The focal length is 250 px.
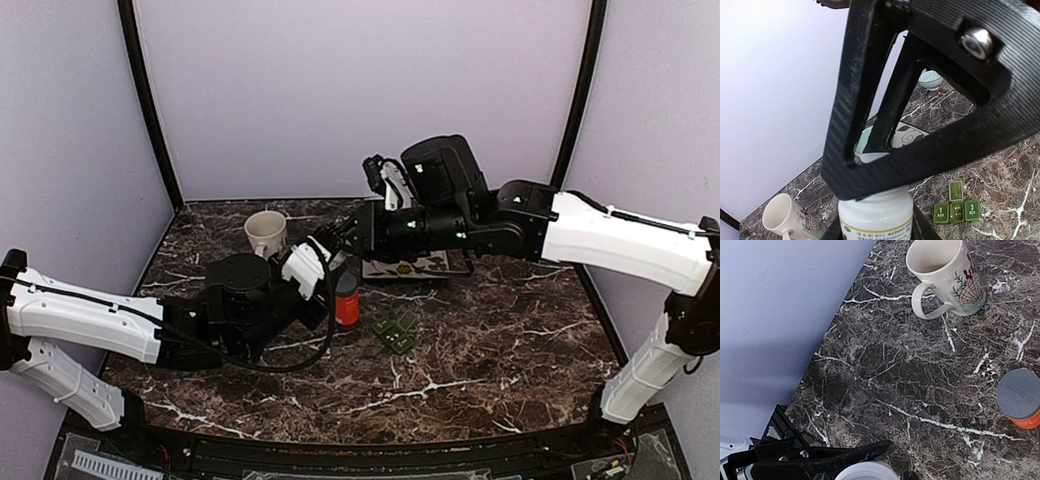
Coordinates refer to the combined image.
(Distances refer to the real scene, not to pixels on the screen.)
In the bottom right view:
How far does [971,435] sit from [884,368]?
217mm

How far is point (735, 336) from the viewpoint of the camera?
547 mm

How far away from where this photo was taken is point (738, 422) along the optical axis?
2.011 feet

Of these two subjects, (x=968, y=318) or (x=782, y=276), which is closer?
(x=968, y=318)

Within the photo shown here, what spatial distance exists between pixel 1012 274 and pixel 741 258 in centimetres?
57.8

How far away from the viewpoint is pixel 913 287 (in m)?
0.520

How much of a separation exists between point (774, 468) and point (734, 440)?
1.281ft

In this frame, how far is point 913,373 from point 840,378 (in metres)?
0.188

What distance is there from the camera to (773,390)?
0.662 meters

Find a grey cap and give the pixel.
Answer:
[1021,398]

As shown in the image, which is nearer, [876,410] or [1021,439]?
[1021,439]

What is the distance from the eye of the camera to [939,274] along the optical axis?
1.041 ft

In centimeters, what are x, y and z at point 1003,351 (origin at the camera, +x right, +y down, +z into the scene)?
(19.1, -1.2, 35.7)

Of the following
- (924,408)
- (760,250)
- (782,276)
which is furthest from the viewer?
(782,276)

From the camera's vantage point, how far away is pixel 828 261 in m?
0.651

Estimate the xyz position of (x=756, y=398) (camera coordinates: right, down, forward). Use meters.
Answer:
(-0.340, 0.109, 0.635)

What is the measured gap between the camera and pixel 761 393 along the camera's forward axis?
64.1cm

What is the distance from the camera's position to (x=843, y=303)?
2.171 ft
